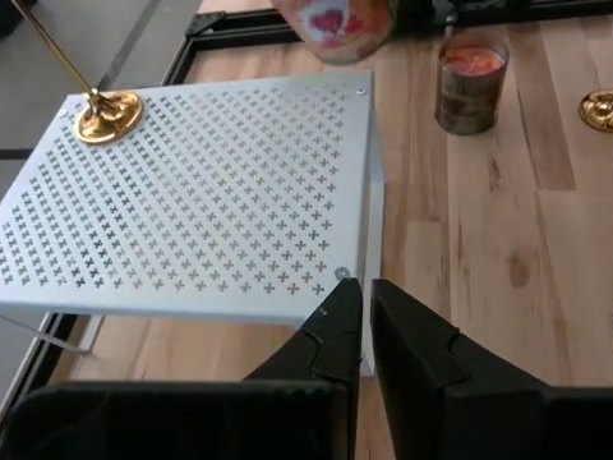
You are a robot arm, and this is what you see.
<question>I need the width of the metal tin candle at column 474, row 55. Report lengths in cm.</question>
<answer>7.1 cm.</answer>
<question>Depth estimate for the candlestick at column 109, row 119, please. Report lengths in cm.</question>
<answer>38.1 cm.</answer>
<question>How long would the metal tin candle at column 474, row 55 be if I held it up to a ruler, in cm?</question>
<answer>11.3 cm.</answer>
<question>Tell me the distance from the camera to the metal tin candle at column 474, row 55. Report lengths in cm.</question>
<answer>47.4 cm.</answer>
